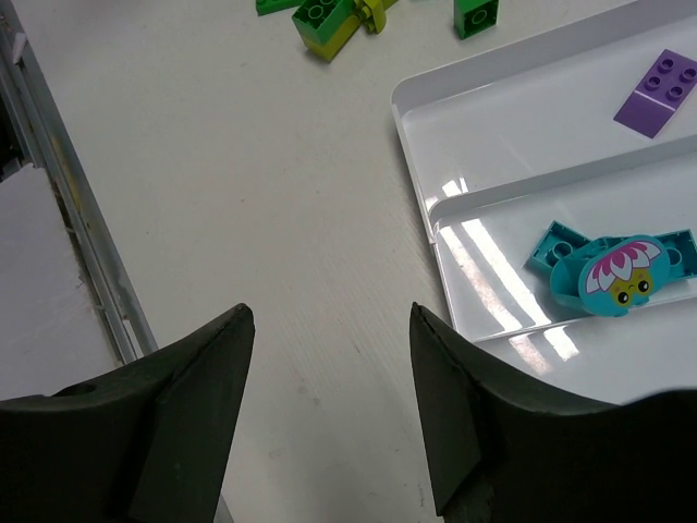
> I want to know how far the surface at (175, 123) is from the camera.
0.429 m.
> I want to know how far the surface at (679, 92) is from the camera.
0.302 m.
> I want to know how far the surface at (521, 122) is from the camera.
0.344 m.
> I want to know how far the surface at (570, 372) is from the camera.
0.298 m.
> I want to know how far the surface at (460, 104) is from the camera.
0.359 m.
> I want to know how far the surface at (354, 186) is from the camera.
0.369 m.
